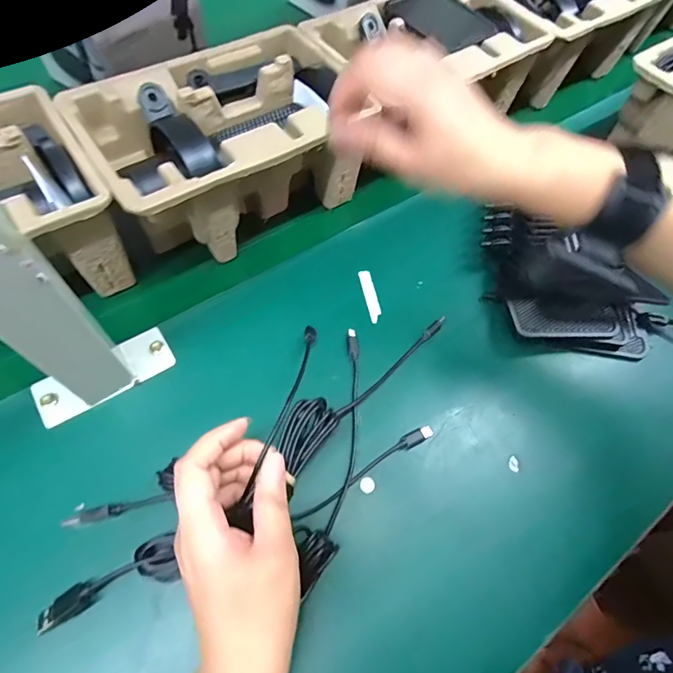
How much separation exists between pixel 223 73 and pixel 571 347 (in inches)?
15.94

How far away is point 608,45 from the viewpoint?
559 millimetres

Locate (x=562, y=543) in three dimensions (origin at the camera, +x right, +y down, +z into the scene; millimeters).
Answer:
(205, 188, 393)

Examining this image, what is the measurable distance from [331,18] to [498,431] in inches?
17.19

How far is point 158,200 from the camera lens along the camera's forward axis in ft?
0.981

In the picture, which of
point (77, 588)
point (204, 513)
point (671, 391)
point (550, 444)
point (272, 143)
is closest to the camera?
point (204, 513)

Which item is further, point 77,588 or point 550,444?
point 550,444

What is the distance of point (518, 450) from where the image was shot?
42.3 cm

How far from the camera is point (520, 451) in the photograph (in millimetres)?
422

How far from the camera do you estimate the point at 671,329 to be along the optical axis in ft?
1.294

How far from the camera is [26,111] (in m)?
0.339

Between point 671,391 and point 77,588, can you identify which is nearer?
point 77,588

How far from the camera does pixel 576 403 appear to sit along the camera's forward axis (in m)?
0.410

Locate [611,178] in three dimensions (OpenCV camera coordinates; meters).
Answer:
(0.158, -0.091, 0.249)

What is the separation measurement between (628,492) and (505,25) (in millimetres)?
475

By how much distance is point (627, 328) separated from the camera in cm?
39.0

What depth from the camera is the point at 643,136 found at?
45.7 cm

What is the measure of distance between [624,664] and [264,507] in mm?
199

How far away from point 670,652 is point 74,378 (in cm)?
36.6

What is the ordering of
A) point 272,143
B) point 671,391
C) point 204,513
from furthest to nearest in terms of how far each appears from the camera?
1. point 671,391
2. point 272,143
3. point 204,513

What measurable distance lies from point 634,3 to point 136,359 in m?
0.654

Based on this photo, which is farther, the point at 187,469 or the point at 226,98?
the point at 226,98

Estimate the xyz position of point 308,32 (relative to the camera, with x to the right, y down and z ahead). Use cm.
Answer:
(-2.6, -28.8, 40.8)
